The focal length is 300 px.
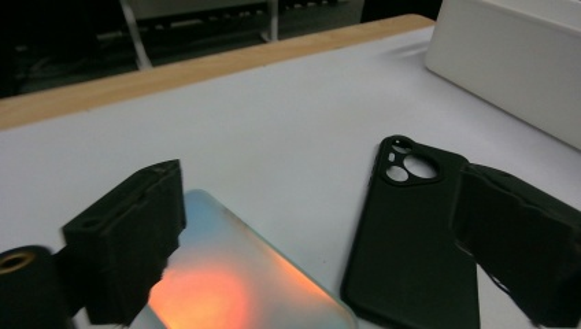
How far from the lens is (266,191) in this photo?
0.764ft

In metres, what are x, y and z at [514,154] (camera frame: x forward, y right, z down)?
(0.278, 0.211, -0.010)

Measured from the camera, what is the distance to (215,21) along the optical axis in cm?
201.9

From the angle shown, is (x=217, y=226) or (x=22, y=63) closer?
(x=217, y=226)

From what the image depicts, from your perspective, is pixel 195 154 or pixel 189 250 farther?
pixel 195 154

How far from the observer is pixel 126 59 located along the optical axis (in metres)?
1.598

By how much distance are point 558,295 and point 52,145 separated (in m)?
0.331

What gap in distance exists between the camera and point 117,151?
0.256 m

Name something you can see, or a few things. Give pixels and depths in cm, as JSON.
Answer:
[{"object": "gradient phone case", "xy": [233, 288], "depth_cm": 17.9}]

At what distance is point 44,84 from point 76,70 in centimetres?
15.9

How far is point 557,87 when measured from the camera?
275mm

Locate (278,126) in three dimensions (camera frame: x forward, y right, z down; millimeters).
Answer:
(290, -11, -37)

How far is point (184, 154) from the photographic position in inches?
10.15

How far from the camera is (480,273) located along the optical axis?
192 millimetres

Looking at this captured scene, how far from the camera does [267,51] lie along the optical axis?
1.463 ft

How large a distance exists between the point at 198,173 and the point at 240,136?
5.6 centimetres

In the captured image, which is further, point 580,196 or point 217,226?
point 580,196

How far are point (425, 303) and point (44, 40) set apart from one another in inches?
75.04
